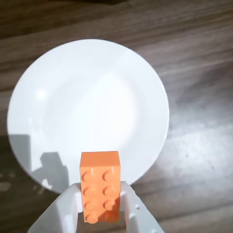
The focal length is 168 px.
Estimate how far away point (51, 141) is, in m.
0.191
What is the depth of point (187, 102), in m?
0.196
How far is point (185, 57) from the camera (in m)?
0.208
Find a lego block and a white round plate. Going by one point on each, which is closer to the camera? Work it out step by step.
Lego block: pixel (99, 185), depth ≈ 8.5 cm
White round plate: pixel (88, 109), depth ≈ 19.8 cm
Depths: 8.5 < 19.8
Closer: lego block
